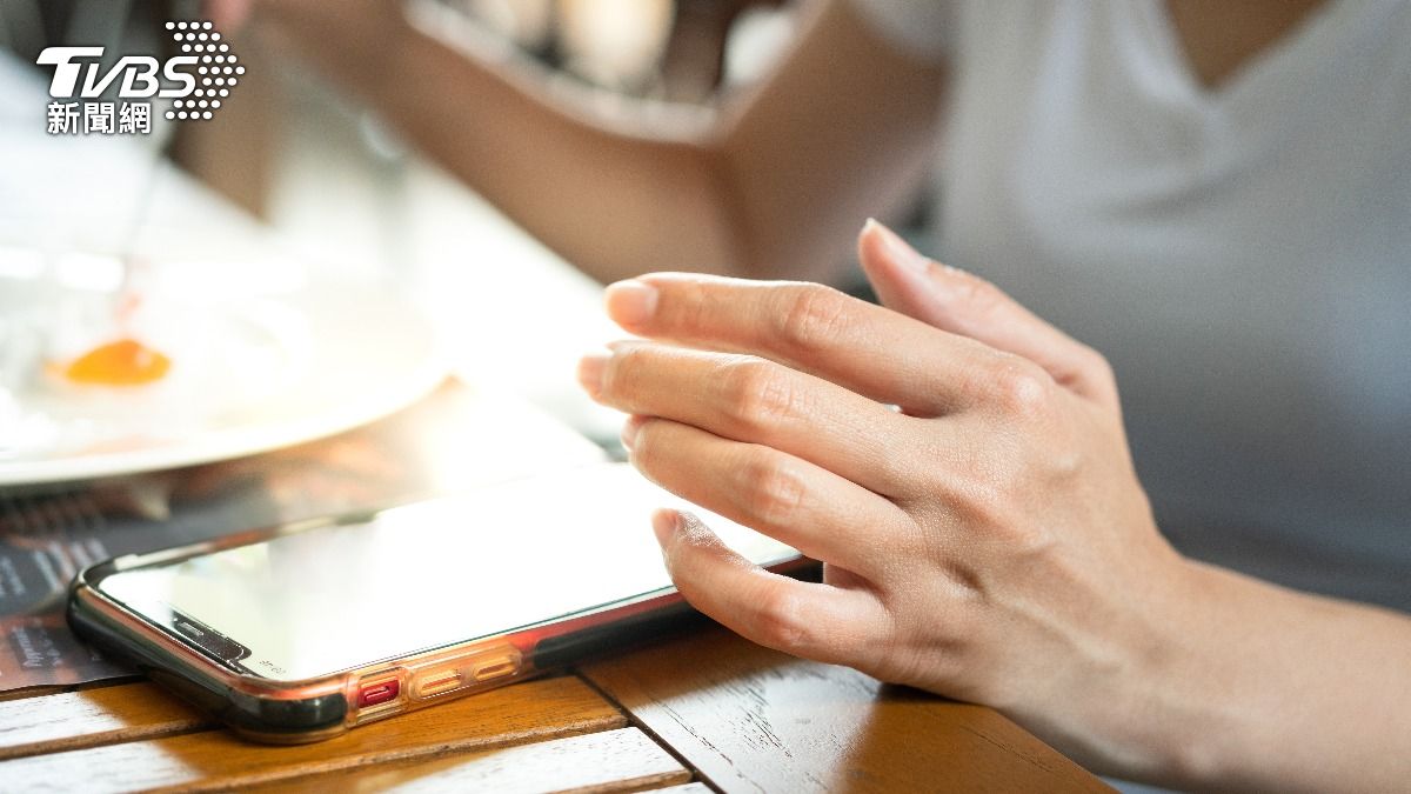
Input: Camera distance of the phone case seen at x=355, y=684? Tell me briefly.
Output: About 34.6 centimetres from the camera.
Input: What is the distance between the camera and point x=540, y=664? Answer in a sentence.
Output: The camera is 37.0 centimetres from point x=540, y=664.
Input: How far into the scene is the smartphone, counting from the camera? Answer in a sentence.
Output: It's 38.0 centimetres away.
Input: What's the depth of point x=1084, y=471 in this frame? Tell me briefly.
Output: Maybe 39.7 centimetres.
Input: What's the distance from my viewpoint to point x=25, y=626? Answer in a sentence.
Output: That's 37.9 centimetres.
Input: How far off is point x=1312, y=648 from whoever took this picture? Tell me briefly.
Output: 42.0 centimetres from the camera.
Input: How far does the phone case seen at x=355, y=684 sit from point x=1084, y=471? Answer in a sentence.
Output: The distance is about 15.2 centimetres.
